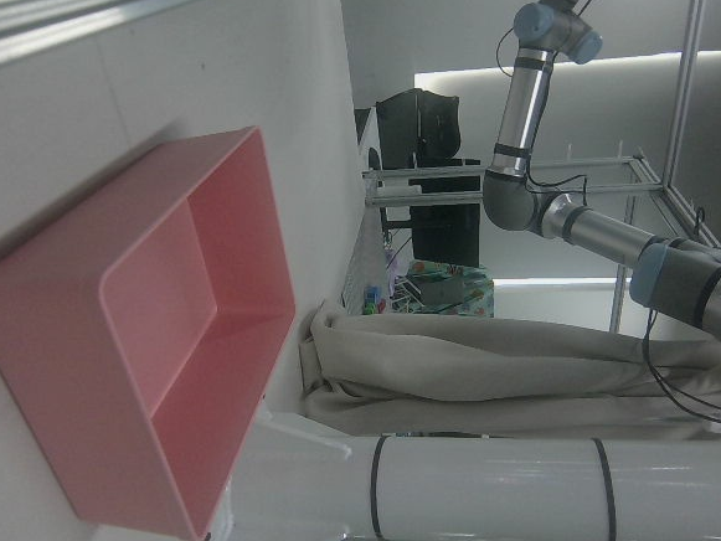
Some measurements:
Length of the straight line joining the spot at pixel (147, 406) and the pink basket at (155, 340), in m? approximately 0.057 m
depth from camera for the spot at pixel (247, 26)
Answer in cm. approximately 73.4 cm
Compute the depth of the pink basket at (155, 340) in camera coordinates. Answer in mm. approximately 517 mm
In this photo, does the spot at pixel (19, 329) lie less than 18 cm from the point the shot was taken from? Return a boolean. false
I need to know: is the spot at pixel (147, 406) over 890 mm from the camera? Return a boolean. false
